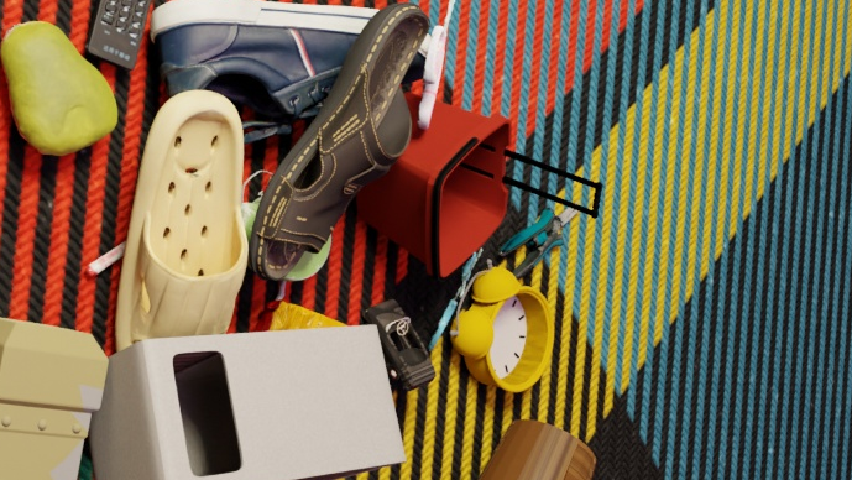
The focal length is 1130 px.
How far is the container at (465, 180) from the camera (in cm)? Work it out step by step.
Opposite edges: (439, 102), (594, 217)
Real span parallel to the image plane ~ 17.9 cm
Span in the image = sqrt((594 - 439)**2 + (217 - 102)**2) = 193 px
Distance from the camera = focal length * real span / span in the image = 1130 * 17.9 / 193 = 104.8 cm
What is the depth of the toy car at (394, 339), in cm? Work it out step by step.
Opposite edges: (381, 302), (419, 388)
Real span parallel to the image plane ~ 9.3 cm
Span in the image = sqrt((419 - 381)**2 + (388 - 302)**2) = 94 px
Distance from the camera = focal length * real span / span in the image = 1130 * 9.3 / 94 = 111.8 cm
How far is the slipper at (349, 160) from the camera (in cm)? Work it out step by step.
Opposite edges: (425, 13), (264, 279)
Real span parallel to the image plane ~ 26.5 cm
Span in the image = sqrt((425 - 264)**2 + (279 - 13)**2) = 311 px
Distance from the camera = focal length * real span / span in the image = 1130 * 26.5 / 311 = 96.3 cm
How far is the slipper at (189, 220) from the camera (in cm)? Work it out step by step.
Opposite edges: (209, 90), (171, 337)
Real span parallel to the image plane ~ 20.7 cm
Span in the image = sqrt((209 - 171)**2 + (337 - 90)**2) = 250 px
Distance from the camera = focal length * real span / span in the image = 1130 * 20.7 / 250 = 93.6 cm
